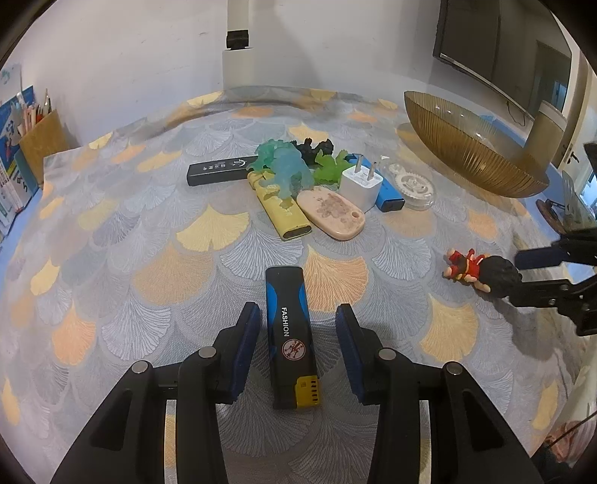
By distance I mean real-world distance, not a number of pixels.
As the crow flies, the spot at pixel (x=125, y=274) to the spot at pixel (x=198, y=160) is 143 millimetres.
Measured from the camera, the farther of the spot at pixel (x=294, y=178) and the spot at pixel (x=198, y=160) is the spot at pixel (x=198, y=160).
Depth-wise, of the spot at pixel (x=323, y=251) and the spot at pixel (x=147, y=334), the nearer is the spot at pixel (x=147, y=334).
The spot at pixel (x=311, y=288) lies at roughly 138 millimetres from the camera.
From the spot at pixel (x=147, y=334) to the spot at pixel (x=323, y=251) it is 126 millimetres.
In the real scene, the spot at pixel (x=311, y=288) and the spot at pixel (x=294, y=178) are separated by 82 millimetres, point to point.
